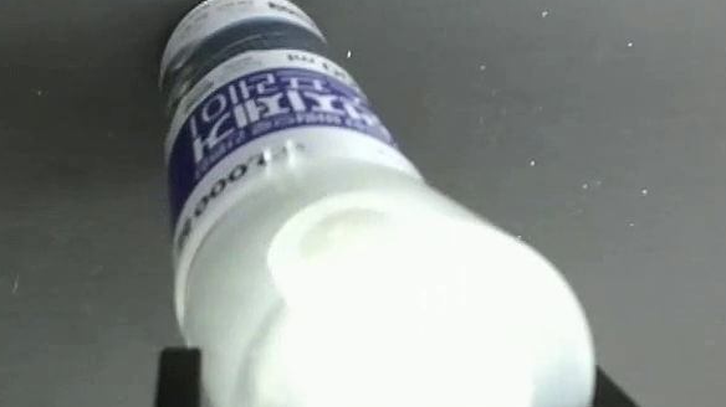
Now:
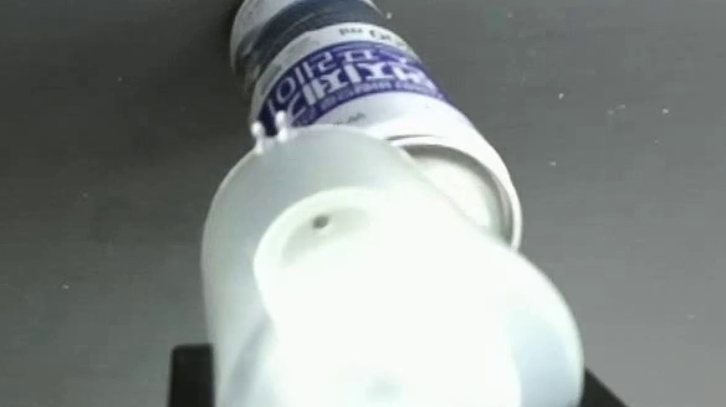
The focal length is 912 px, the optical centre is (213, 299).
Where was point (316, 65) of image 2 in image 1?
[254, 86]
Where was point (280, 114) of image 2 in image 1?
[203, 134]
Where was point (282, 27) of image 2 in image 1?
[223, 44]
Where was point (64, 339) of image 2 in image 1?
out of view
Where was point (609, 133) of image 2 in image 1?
[577, 208]
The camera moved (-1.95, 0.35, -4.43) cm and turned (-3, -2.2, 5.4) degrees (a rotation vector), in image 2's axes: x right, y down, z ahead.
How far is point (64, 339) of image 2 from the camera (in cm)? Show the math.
In image 1: out of view, so can't triangulate
Estimated depth ≈ 45.5 cm
